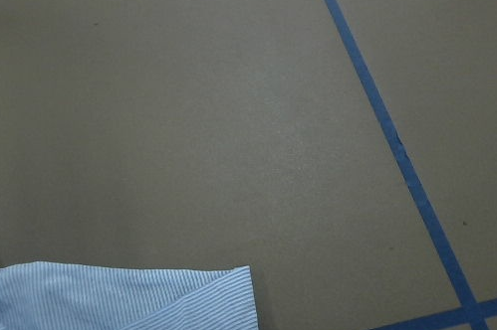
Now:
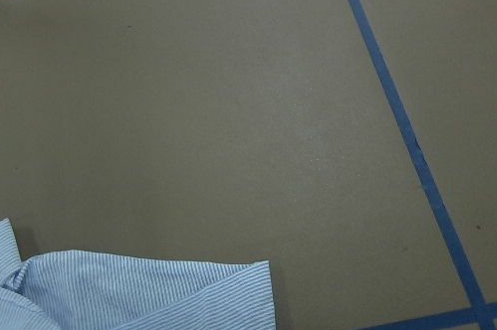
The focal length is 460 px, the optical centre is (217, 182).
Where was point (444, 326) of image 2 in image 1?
[435, 328]
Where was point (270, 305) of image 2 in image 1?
[252, 313]
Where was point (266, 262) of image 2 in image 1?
[247, 268]
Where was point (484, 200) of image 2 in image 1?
[469, 195]
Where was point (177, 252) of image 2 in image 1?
[152, 260]
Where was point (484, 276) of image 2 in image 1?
[473, 274]
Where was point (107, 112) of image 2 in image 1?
[73, 114]
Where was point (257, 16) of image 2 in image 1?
[230, 12]
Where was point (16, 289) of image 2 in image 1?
out of view
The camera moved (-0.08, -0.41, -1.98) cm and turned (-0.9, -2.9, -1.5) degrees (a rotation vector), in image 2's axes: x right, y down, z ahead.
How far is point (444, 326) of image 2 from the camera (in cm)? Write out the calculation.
Same point in image 1: (435, 328)
Lens distortion: small
Without the rotation = (435, 328) rotated by (0.9, 2.9, 1.5) degrees = (459, 330)
Shift in x = 459 − 444 = 15 px
Pixels from centre = 459 − 217 = 242 px
Depth = (focal length × move right − pixels from centre × move ahead) ÷ shift = (460 × (-0.08) − 242 × (-1.98)) ÷ 15 = (-36.8 − (-479.16)) ÷ 15 = 442.36 ÷ 15 = 29.5 cm
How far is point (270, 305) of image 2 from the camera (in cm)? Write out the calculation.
Same point in image 1: (252, 313)
Lens distortion: small
Without the rotation = (252, 313) rotated by (0.9, 2.9, 1.5) degrees = (272, 307)
Shift in x = 272 − 270 = 2 px, too small to triangulate
Estimated depth ≈ 31.4 cm
